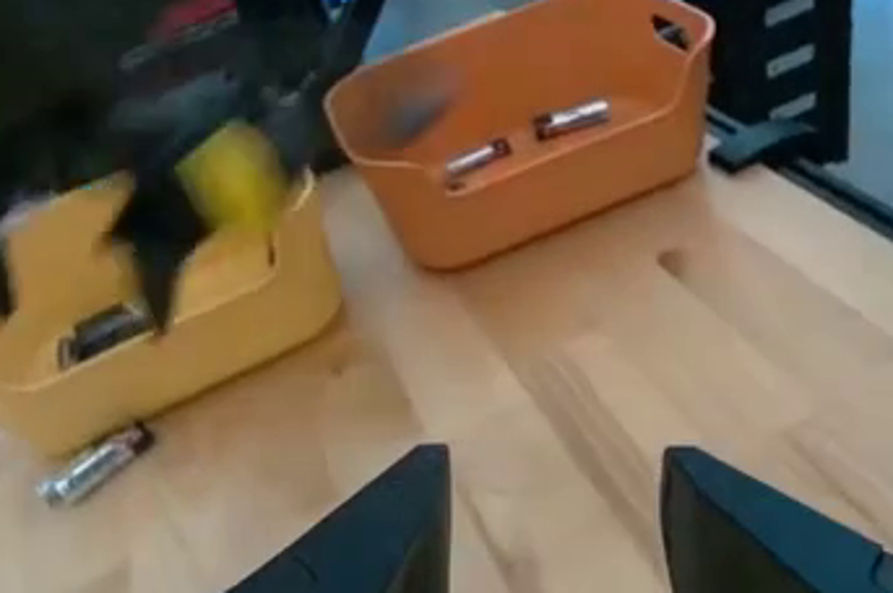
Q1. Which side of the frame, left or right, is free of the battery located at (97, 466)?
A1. right

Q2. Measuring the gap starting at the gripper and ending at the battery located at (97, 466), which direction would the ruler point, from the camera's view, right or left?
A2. left

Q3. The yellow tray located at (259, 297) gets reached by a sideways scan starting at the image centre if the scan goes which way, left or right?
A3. left

